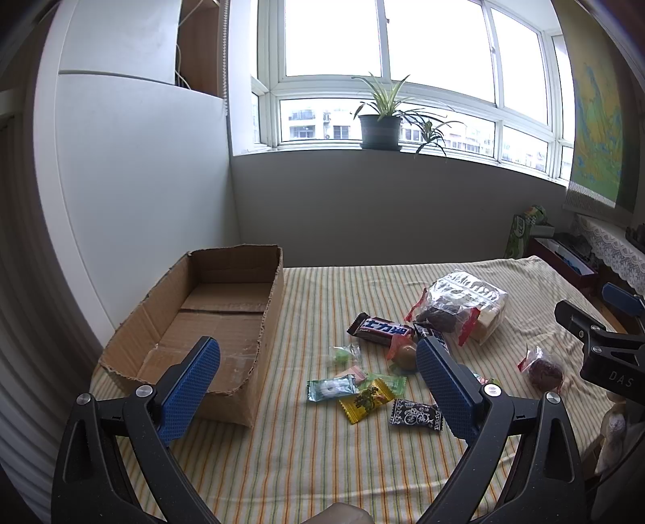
the snacks at column 379, row 387 distance to camera: 21.4 centimeters
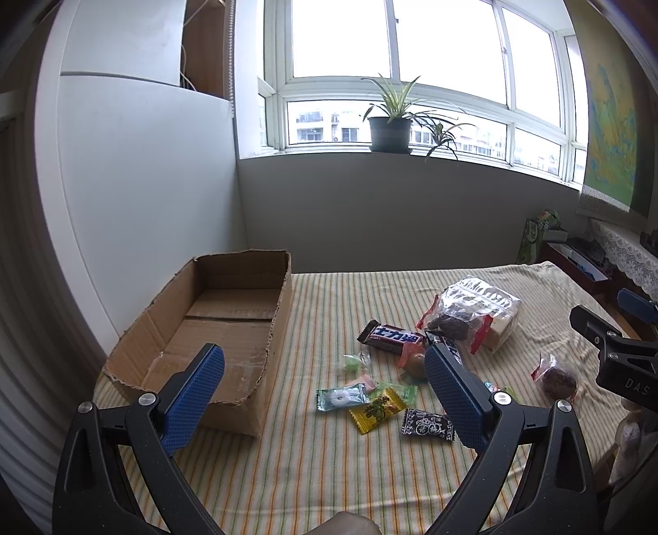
the potted plant at column 391, row 124 distance to camera: 66.2 centimeters
